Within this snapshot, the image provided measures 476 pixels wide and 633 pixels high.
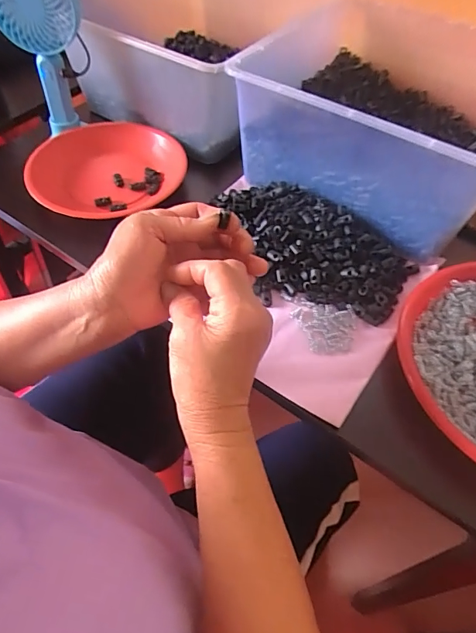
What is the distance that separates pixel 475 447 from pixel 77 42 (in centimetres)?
60.2

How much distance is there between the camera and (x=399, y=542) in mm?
988

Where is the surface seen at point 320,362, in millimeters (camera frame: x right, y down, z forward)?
(76, 42, 419)

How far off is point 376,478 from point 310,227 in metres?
0.78

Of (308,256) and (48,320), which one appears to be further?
(308,256)

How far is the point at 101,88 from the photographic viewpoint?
1.959ft

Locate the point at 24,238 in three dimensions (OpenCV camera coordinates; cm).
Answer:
(-39.5, -14.5, 79.9)

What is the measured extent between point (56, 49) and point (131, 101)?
0.362 ft

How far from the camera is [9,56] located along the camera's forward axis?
687 mm

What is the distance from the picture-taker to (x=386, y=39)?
2.047ft

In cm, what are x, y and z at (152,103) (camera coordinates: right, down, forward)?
(-11.0, -27.4, 55.8)

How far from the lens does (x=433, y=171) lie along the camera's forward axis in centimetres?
40.8

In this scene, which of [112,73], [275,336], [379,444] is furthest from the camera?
[112,73]

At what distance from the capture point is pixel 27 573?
0.22 meters

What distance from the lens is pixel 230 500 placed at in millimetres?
289

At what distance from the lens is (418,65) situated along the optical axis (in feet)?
2.16

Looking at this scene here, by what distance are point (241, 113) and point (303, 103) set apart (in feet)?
0.28

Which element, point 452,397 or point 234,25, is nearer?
point 452,397

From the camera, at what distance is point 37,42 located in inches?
19.48

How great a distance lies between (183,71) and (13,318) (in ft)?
1.07

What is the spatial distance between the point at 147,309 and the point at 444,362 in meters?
0.27

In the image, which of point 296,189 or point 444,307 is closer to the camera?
point 444,307

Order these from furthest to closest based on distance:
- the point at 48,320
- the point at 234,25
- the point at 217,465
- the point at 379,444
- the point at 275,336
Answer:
1. the point at 234,25
2. the point at 275,336
3. the point at 379,444
4. the point at 48,320
5. the point at 217,465
